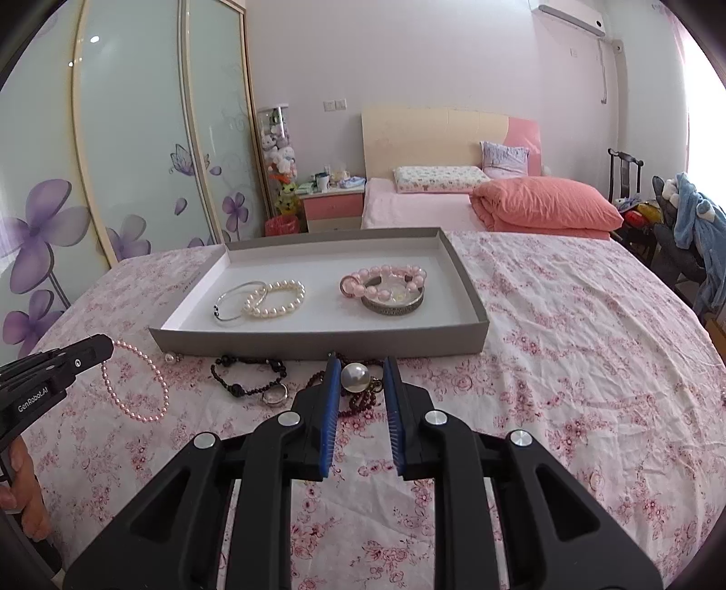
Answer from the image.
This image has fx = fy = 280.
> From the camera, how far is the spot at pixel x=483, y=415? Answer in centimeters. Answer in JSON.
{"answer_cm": 17.3}
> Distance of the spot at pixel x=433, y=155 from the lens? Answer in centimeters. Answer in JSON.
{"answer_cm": 195.1}
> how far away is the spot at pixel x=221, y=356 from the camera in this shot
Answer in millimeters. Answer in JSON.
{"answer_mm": 239}
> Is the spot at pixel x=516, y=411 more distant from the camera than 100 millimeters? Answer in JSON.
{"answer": true}
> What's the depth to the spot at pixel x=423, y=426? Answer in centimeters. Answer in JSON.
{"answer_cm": 7.4}
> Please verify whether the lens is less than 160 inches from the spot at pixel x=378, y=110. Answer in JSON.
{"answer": true}
